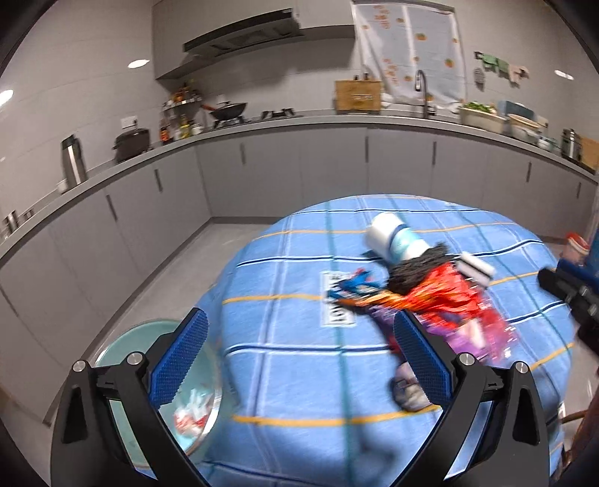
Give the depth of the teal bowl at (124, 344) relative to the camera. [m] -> 0.25
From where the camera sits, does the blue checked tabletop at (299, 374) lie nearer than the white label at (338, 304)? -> Yes.
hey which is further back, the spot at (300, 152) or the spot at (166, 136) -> spot at (166, 136)
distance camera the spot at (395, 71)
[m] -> 1.37
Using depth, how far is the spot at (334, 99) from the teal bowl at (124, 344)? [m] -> 1.98
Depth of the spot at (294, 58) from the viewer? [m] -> 1.46
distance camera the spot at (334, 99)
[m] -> 1.60
